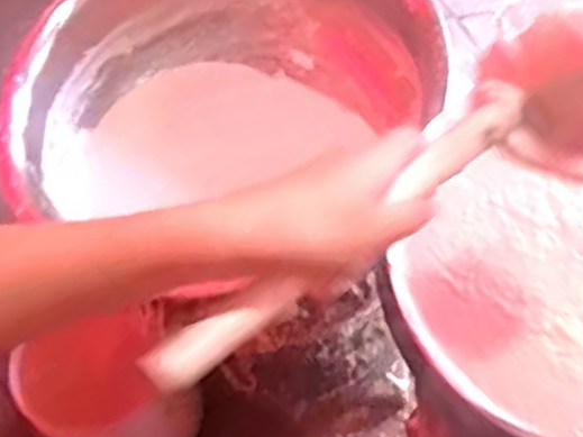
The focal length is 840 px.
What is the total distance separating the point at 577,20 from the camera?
1.425 ft

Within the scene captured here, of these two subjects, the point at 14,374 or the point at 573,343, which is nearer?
the point at 573,343

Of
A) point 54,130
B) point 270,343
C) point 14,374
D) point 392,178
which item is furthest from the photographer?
point 14,374

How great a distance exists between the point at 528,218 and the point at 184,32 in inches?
26.08

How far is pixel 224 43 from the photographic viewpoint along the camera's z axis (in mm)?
1181

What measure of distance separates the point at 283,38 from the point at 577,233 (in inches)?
25.06

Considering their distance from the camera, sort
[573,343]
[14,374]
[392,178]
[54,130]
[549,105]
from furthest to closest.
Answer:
[14,374]
[54,130]
[573,343]
[549,105]
[392,178]

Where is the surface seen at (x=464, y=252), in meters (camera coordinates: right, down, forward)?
(0.136, 0.027, 0.655)

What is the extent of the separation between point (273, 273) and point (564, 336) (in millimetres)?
300

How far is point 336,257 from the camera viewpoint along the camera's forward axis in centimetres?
40.7

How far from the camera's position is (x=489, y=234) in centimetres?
65.7

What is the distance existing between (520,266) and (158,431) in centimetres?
95.6

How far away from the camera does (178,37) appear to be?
117.0cm

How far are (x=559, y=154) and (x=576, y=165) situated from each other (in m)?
0.012

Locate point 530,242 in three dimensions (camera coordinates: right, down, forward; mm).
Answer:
(187, 19, 650)

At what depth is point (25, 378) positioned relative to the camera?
1.388m

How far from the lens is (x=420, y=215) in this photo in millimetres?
440

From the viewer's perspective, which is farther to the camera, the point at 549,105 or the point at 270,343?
the point at 270,343

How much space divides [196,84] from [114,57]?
115 millimetres

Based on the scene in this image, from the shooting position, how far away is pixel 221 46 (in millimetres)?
1183

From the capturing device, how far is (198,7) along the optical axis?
3.787 feet

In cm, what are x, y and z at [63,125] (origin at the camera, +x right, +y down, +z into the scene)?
(-29.1, -11.9, 109.7)

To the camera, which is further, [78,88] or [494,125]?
[78,88]
